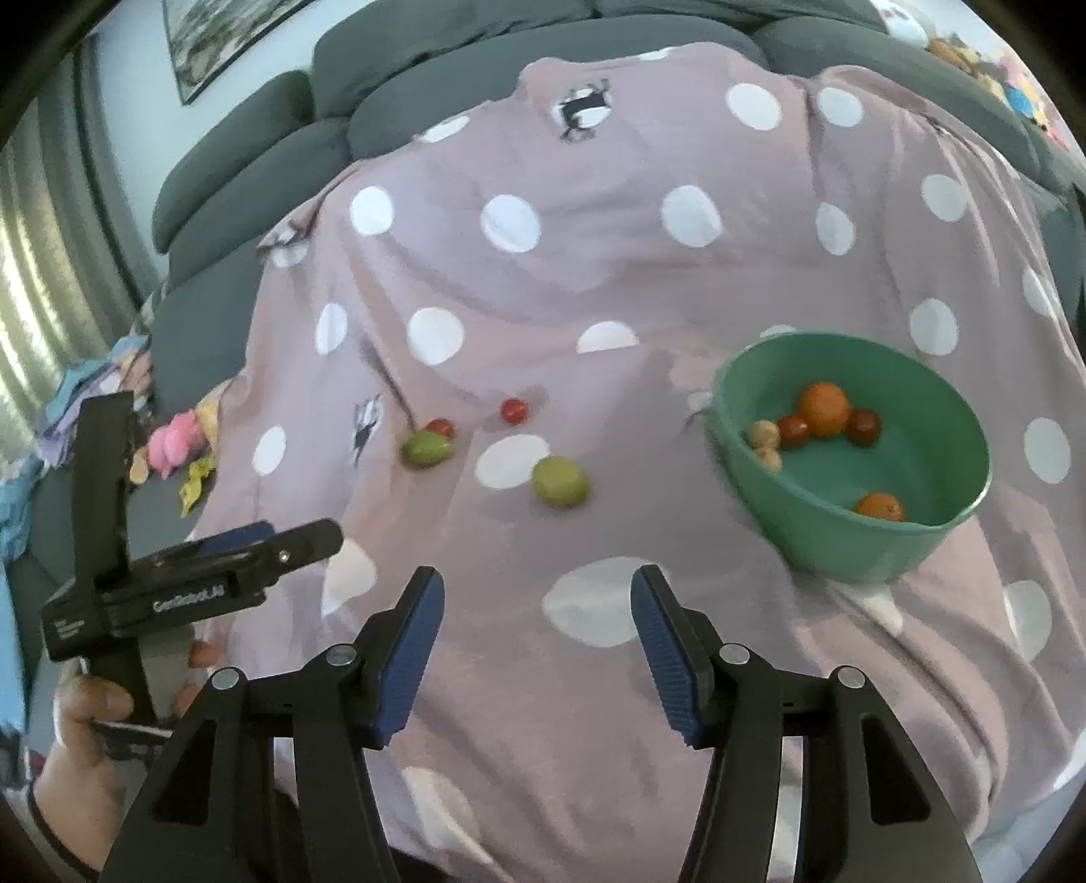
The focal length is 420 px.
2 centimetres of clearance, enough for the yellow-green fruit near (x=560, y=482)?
No.
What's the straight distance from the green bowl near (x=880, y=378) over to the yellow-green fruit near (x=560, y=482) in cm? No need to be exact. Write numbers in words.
Twenty-eight centimetres.
